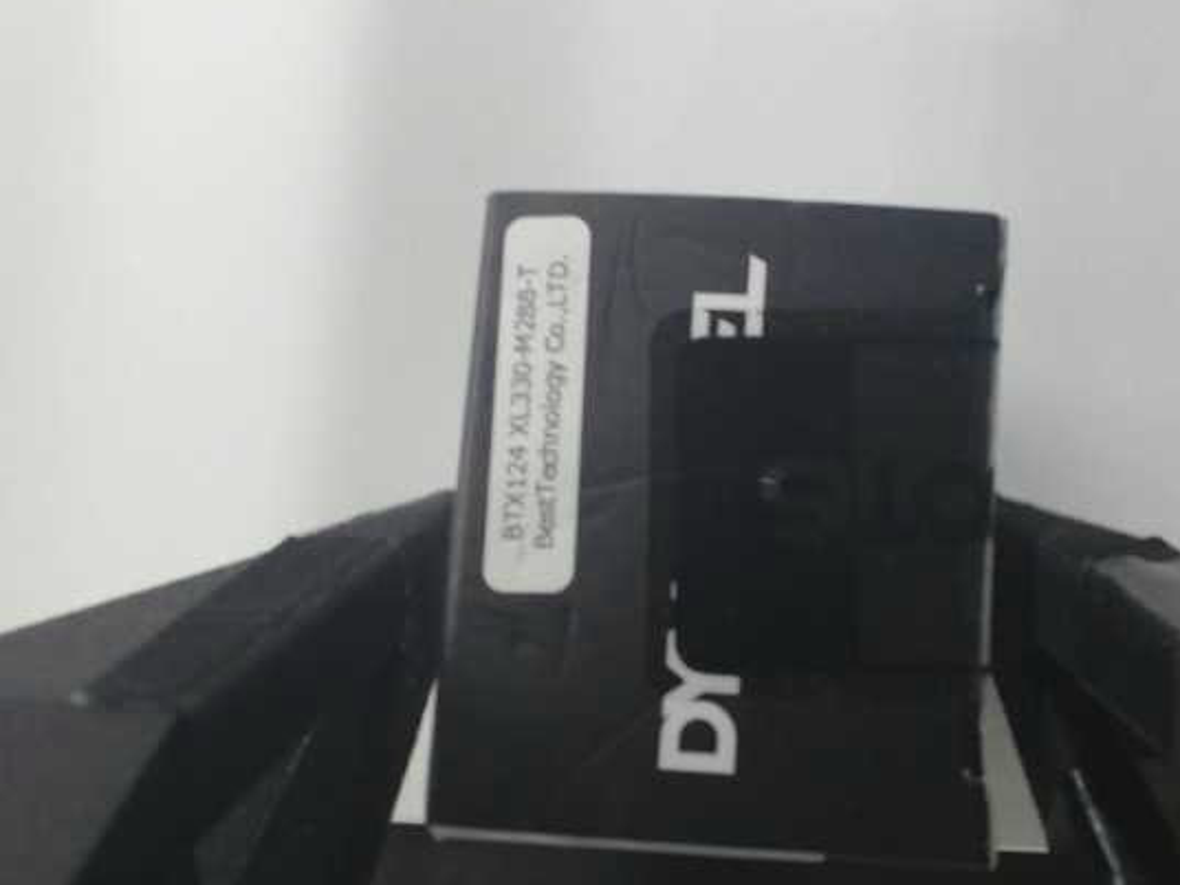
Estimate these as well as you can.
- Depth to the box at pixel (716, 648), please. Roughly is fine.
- The range from the camera to the box at pixel (716, 648) is 12 centimetres.
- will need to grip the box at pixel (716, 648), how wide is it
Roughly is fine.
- Width-wise, the box at pixel (716, 648) comes in at 5 centimetres.
